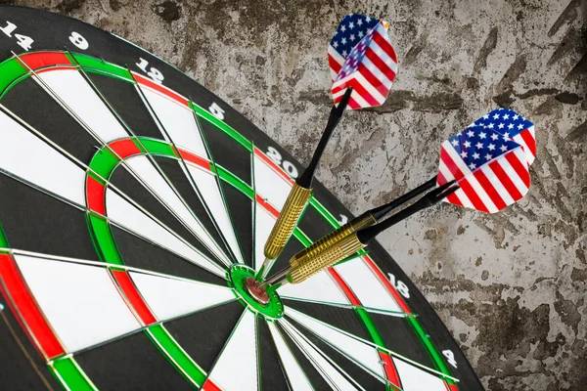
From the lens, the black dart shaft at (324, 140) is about 43.8 centimeters away.
